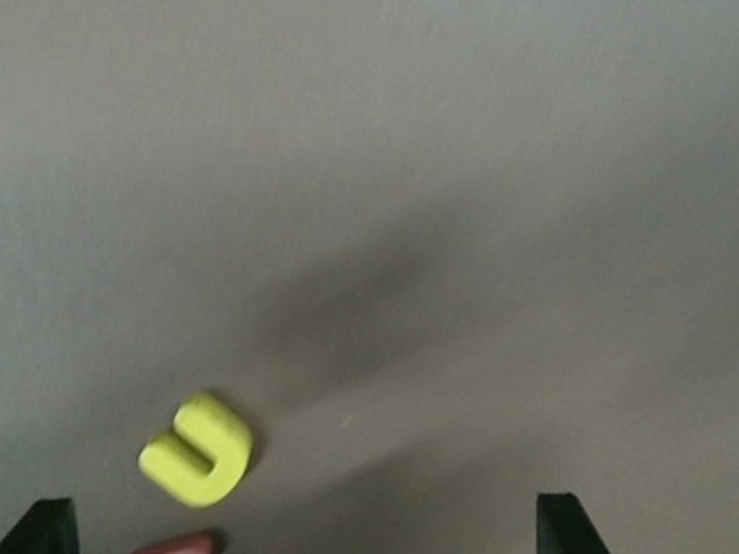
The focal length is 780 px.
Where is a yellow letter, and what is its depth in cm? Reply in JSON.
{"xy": [197, 446], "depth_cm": 20.6}
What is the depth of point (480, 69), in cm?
18.9
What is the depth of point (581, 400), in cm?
20.5
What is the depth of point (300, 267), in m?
0.198
